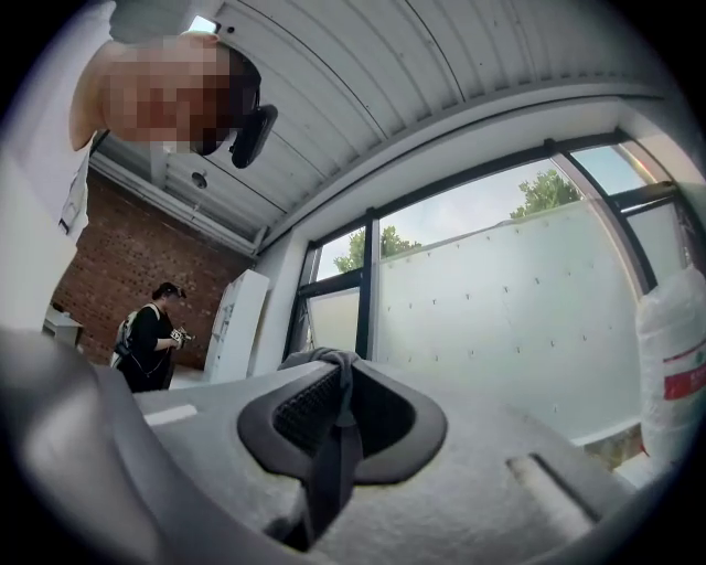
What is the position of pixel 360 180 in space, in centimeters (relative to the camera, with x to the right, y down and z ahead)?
(10.3, -87.6, 134.7)

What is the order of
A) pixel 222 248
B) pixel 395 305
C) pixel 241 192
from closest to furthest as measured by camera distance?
1. pixel 395 305
2. pixel 241 192
3. pixel 222 248

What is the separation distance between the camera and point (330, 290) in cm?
152.5

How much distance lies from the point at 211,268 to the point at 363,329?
2.284m

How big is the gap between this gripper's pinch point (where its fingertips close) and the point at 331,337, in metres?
1.375

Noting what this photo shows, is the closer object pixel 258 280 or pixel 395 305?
pixel 395 305

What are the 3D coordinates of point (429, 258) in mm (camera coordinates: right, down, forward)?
(537, -138, 1040)

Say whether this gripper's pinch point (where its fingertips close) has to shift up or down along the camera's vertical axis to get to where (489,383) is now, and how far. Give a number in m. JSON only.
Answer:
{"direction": "down", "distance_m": 0.432}

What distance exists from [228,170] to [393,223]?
1865mm

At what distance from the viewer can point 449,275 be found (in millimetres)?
912

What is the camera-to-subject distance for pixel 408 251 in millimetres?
1171

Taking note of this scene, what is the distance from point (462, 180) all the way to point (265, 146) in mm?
1738

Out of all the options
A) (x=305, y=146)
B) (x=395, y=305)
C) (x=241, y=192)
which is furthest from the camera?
(x=241, y=192)

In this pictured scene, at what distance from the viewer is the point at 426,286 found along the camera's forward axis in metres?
0.985

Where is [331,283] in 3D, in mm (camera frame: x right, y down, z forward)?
(-154, 31, 1500)

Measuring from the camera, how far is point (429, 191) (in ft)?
3.917

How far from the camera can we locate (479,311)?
0.730 metres

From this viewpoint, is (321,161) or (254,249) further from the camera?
(254,249)

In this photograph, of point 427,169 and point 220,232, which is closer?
point 427,169

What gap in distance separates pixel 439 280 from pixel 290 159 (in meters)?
1.678

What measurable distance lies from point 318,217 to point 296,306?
0.963m

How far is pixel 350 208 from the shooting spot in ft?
5.066

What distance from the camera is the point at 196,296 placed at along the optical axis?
1.763 m

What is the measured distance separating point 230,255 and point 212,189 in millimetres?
985

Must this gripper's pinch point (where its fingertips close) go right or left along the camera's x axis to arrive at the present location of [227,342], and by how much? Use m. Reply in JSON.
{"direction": "left", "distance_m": 0.989}

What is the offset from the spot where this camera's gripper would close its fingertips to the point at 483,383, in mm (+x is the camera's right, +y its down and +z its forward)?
(643, 436, 477)

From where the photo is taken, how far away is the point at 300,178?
5.177 ft
